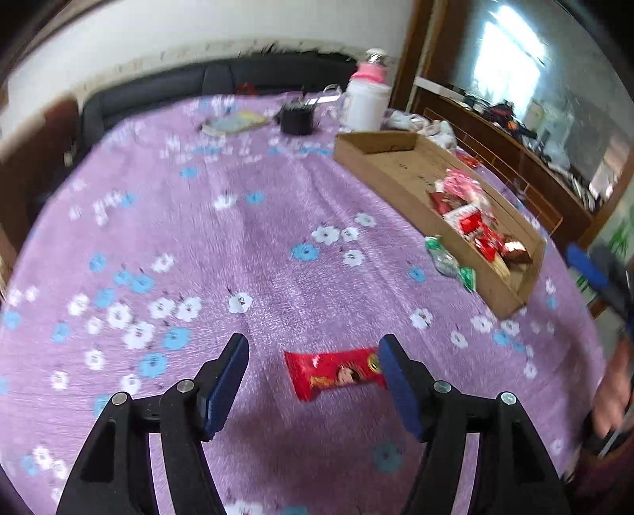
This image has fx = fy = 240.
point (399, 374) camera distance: 8.3 cm
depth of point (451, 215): 22.3 cm
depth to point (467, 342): 17.6 cm
